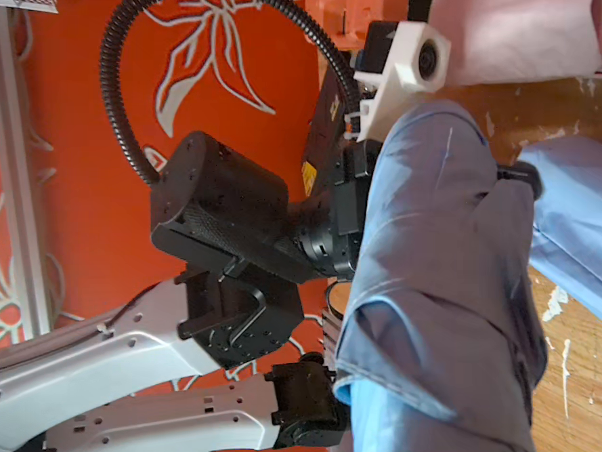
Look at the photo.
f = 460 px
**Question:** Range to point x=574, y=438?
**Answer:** Point x=574, y=438 appears at a camera distance of 9.8 in.

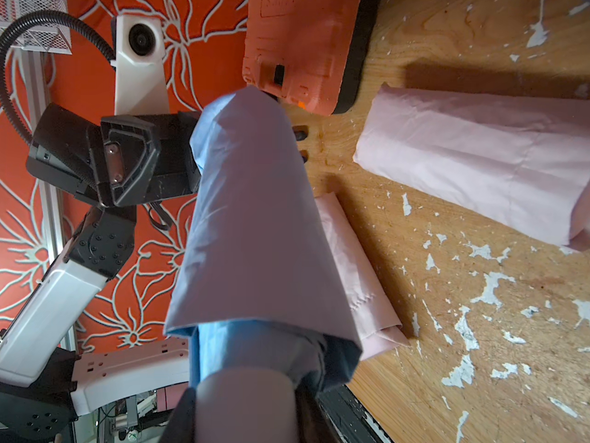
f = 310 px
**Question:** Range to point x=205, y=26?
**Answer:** Point x=205, y=26 appears at a camera distance of 26.2 in.

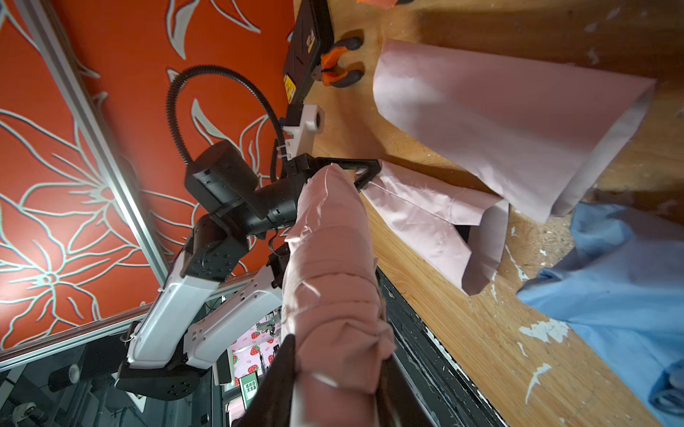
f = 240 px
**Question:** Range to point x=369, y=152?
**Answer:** Point x=369, y=152 appears at a camera distance of 13.7 in.

